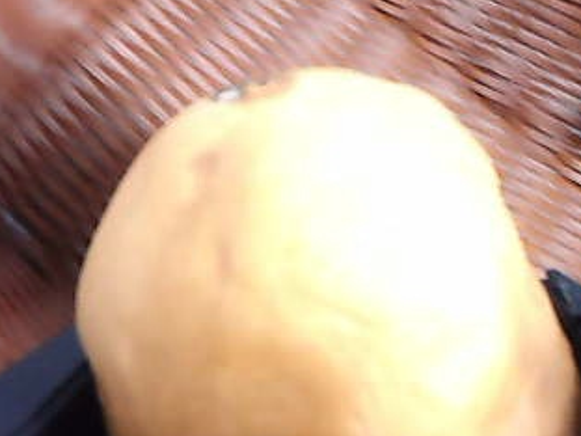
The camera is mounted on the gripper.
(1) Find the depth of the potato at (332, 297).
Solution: ~9.4 cm
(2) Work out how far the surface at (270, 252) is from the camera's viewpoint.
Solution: ~9.6 cm
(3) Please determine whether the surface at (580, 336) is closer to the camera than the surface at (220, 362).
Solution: Nope
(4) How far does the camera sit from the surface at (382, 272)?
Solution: ~9.5 cm
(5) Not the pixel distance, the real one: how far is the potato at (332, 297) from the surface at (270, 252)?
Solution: ~0.9 cm
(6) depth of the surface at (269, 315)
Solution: ~9.5 cm
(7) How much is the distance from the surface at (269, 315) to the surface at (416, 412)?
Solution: ~2.0 cm
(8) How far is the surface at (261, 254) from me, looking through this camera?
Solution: ~9.6 cm
